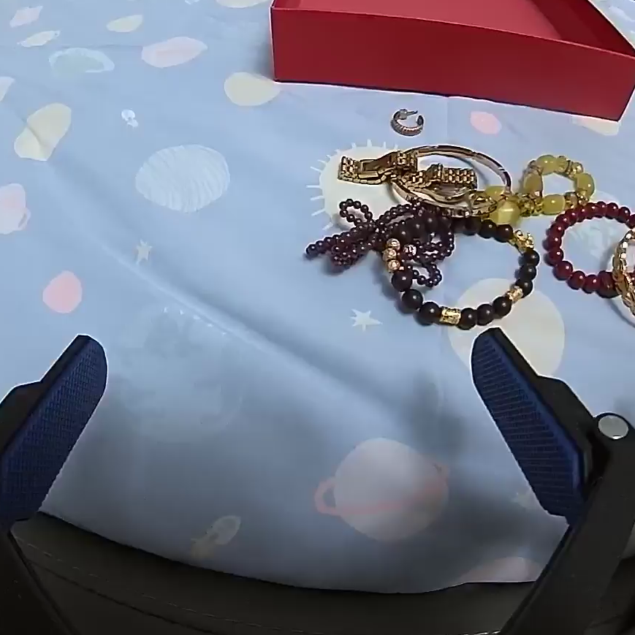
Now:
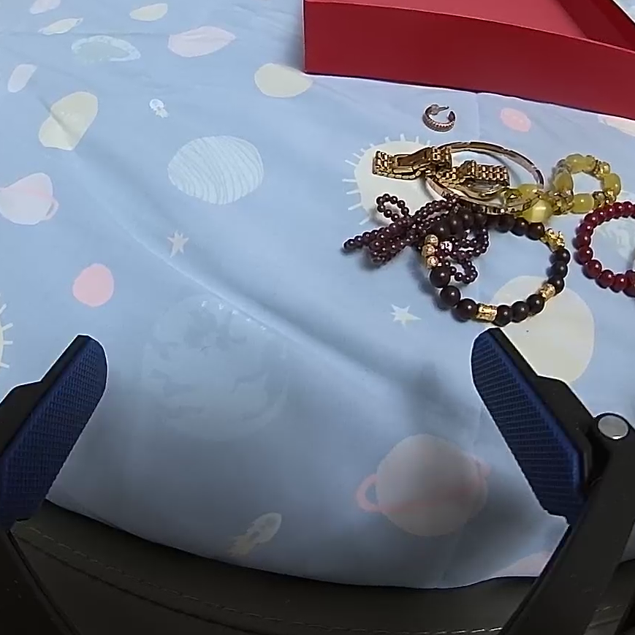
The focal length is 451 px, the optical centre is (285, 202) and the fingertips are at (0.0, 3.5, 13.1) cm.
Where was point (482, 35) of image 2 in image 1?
[453, 39]
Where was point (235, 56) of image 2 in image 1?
[206, 66]
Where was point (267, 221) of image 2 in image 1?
[231, 228]
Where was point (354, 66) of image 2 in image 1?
[323, 73]
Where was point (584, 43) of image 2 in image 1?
[558, 44]
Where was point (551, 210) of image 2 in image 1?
[519, 211]
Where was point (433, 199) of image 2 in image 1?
[398, 203]
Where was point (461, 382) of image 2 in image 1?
[421, 386]
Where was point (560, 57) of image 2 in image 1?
[534, 59]
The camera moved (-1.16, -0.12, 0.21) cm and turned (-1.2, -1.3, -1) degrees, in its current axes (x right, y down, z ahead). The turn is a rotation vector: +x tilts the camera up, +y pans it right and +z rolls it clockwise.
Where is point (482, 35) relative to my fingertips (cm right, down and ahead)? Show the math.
Match in image 1: (453, 39)
Lens distortion: too large to triangulate
Depth by eye ≈ 22.3 cm
Right of the camera ≈ 11.1 cm
Down from the camera ≈ -9.4 cm
Offset = (right, down, depth) - fingertips = (11.1, -9.4, 22.3) - (0.0, 3.5, 13.1) = (11.1, -12.9, 9.2) cm
If I closed now, would that point be between the fingertips? no
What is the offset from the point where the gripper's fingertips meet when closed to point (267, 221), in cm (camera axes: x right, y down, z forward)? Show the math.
Match in image 1: (231, 228)
Lens distortion: small
Without the rotation = (231, 228) rotated by (1.2, 1.3, 1) degrees = (241, 218)
Disparity in x = 241 - 267 = -26 px
Pixels from centre = 241 - 285 = -44 px
Depth = (focal length · move right - pixels from centre · move ahead) / disparity = (451 · (-1.16) - (-44) · 0.21) / (-26) = (-523.16 - (-9.24)) / (-26) = -513.92 / (-26) = 19.8 cm
Right of the camera = (x - centre x) · depth / focal length = (267 - 285) · 19.8 / 451 = -0.8 cm
Down from the camera = (y - centre y) · depth / focal length = (221 - 202) · 19.8 / 451 = 0.8 cm
Offset = (right, down, depth) - fingertips = (-0.8, 0.8, 19.8) - (0.0, 3.5, 13.1) = (-0.8, -2.7, 6.7) cm
If I closed now, would that point be between the fingertips? no
